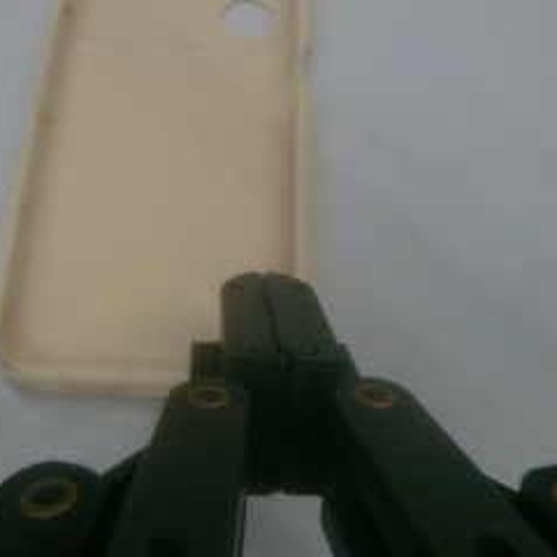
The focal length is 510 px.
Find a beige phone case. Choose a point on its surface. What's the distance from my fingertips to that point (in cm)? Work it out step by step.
Where the fingertips would meet: at (255, 308), depth ≈ 11.2 cm
Beige phone case: at (158, 203), depth ≈ 14.9 cm
Ahead = object depth − fingertip depth = 14.9 − 11.2 = 3.7 cm
Right of the fingertips ≈ -2.5 cm
Down from the fingertips ≈ -2.9 cm
Straight-line distance = √(ahead² + right² + down²) = √(3.7² + (-2.5)² + (-2.9)²) = 5.3 cm
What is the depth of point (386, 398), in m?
0.070
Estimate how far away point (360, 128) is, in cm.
15.9
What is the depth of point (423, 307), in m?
0.139
